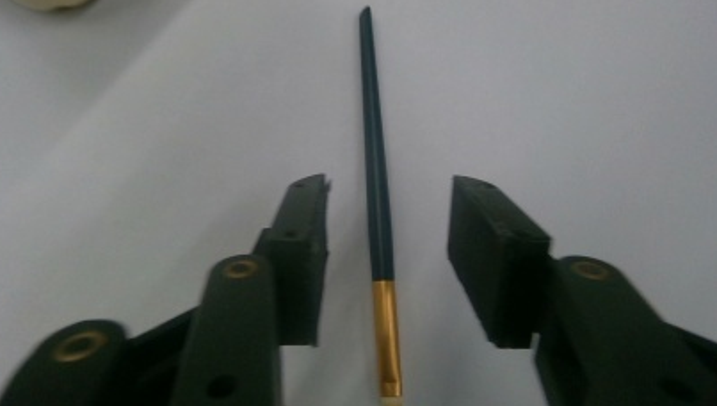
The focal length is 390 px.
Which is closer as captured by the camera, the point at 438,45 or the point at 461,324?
the point at 461,324

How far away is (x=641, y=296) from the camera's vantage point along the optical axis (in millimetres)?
66

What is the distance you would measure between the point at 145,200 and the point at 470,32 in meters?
0.145

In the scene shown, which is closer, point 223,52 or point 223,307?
point 223,307

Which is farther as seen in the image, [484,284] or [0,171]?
[0,171]

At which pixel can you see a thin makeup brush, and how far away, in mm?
[378, 221], 135 mm

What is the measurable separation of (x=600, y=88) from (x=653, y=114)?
0.022 meters

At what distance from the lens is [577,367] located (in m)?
0.063

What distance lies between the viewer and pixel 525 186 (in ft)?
0.474

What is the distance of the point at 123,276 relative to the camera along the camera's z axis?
13.5cm

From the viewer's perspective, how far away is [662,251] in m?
0.139

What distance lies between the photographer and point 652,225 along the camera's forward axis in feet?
0.464

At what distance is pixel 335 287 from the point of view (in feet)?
0.442

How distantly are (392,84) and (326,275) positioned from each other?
79 millimetres

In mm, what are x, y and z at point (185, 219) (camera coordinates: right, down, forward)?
(-63, 6, 140)

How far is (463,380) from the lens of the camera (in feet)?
0.420

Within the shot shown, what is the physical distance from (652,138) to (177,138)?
0.183 metres

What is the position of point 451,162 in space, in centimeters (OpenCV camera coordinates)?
(3.5, -1.5, 14.6)
